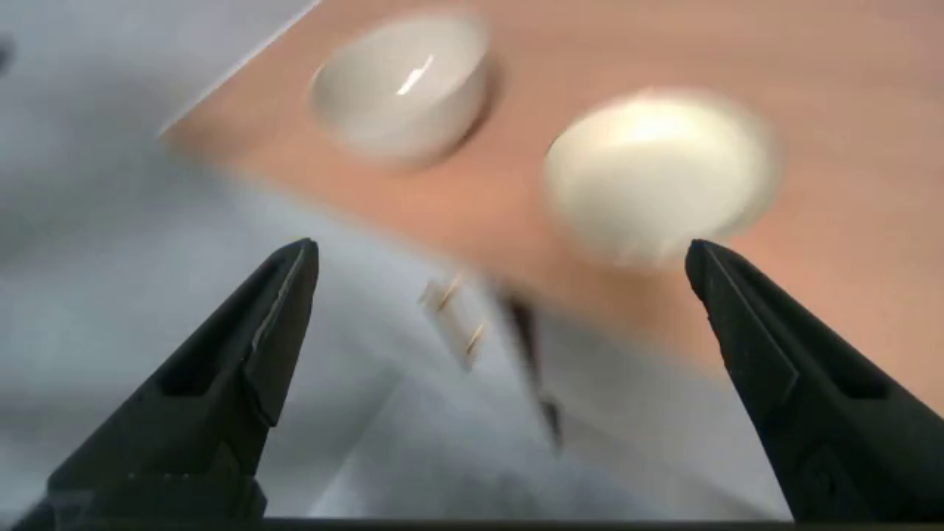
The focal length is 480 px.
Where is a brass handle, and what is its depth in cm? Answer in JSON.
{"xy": [437, 297], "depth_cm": 45.4}
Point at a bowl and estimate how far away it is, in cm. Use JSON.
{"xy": [664, 164], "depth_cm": 30.5}
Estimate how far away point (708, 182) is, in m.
0.289
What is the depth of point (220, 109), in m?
0.472
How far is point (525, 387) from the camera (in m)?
0.588
